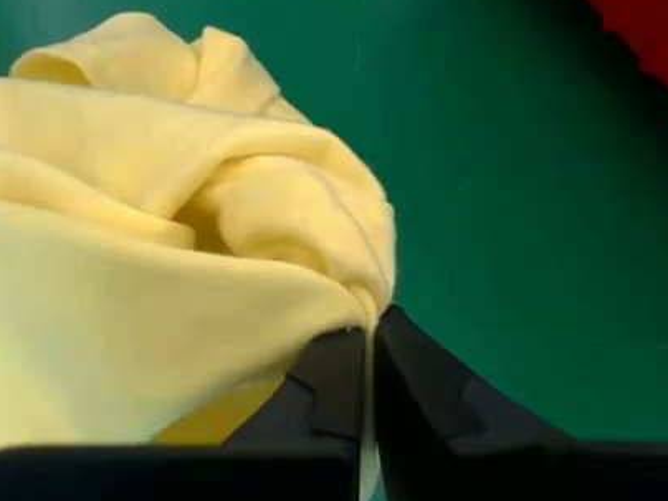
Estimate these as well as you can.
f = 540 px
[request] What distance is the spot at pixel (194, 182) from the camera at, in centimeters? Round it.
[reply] 12 centimeters
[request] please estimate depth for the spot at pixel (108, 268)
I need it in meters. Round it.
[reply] 0.10 meters
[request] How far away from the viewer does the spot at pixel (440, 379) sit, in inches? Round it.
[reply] 3 inches
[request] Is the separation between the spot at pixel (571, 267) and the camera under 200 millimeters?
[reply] nope
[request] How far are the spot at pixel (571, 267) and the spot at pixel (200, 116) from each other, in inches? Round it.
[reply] 8 inches
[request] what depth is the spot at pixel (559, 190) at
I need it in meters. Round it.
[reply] 0.28 meters
